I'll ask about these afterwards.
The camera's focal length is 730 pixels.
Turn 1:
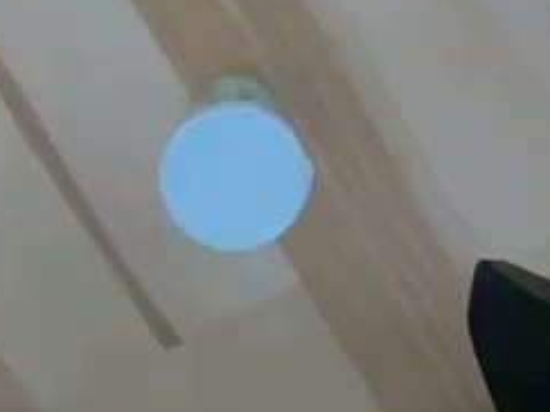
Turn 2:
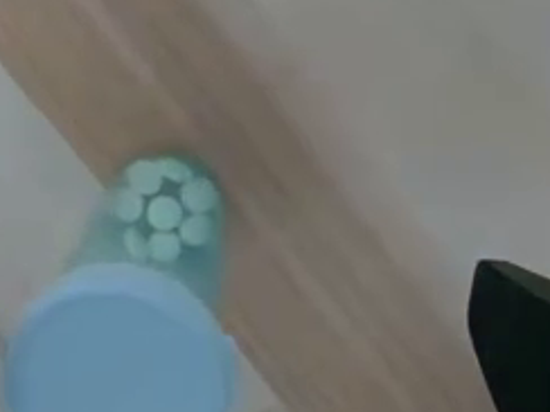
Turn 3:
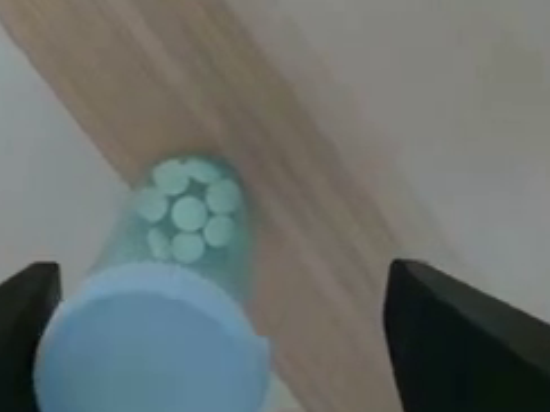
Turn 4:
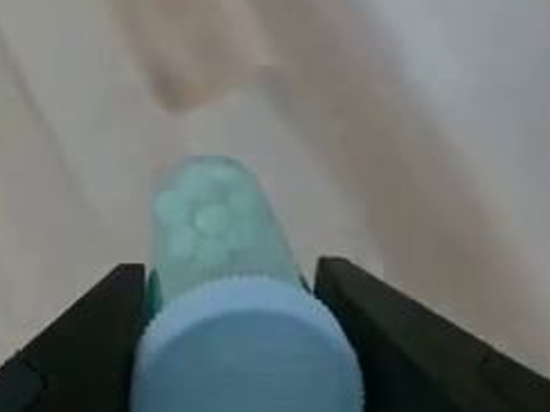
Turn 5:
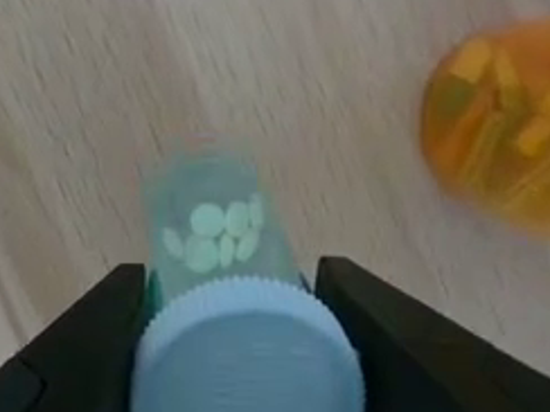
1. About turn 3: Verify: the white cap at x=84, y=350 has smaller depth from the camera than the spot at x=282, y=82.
Yes
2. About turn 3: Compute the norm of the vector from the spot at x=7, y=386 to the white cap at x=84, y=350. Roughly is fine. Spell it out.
One centimetre
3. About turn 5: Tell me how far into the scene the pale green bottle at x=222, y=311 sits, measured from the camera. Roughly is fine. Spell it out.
Eight centimetres
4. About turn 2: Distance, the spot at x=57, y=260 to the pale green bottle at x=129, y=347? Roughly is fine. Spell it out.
Seven centimetres
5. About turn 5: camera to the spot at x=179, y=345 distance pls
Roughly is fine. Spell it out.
Eight centimetres
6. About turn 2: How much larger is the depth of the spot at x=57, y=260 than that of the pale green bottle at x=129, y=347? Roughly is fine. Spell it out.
Six centimetres
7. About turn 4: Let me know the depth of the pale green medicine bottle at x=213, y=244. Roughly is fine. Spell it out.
Nine centimetres
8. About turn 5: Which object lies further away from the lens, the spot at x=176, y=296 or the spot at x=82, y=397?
The spot at x=176, y=296
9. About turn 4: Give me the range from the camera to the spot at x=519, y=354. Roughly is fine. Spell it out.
Twenty-six centimetres
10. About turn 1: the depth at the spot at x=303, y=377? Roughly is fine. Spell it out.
Twenty-one centimetres
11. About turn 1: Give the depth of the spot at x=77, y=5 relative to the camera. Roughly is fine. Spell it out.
Seventeen centimetres
